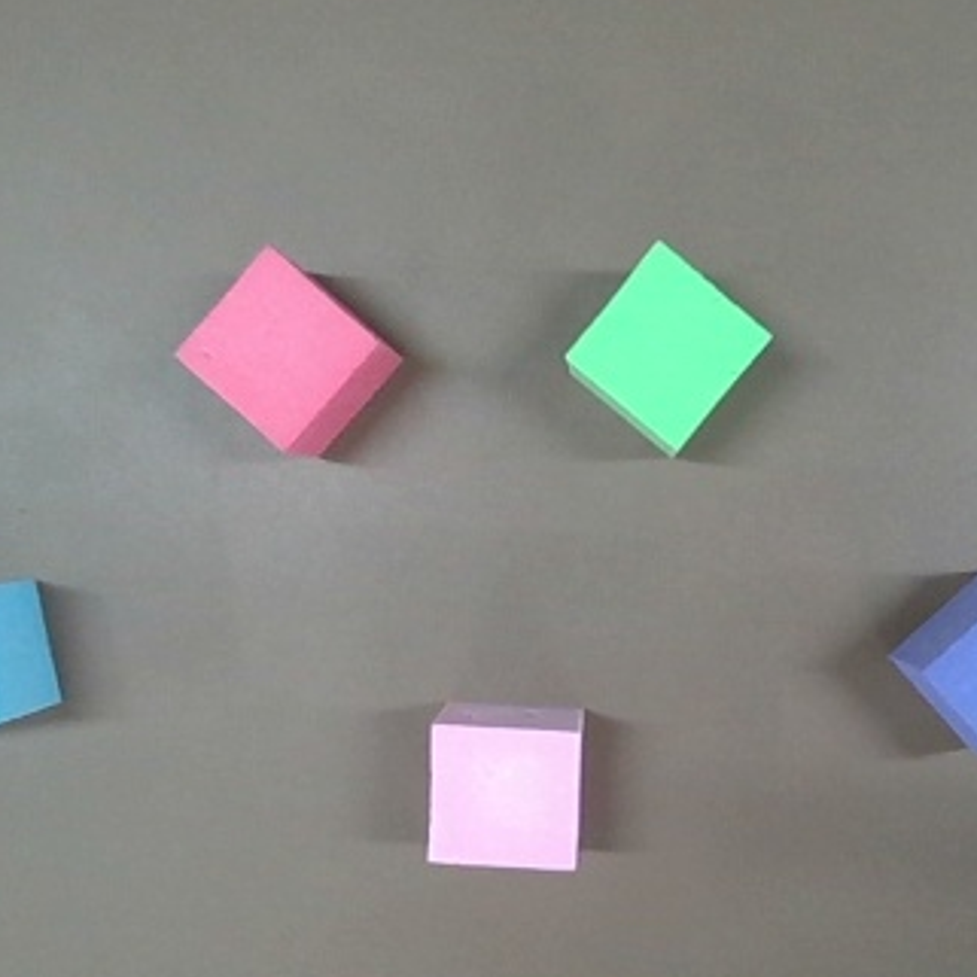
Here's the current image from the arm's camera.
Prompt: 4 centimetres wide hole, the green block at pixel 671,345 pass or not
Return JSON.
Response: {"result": false}

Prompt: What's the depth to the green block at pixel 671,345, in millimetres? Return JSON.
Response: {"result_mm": 473}

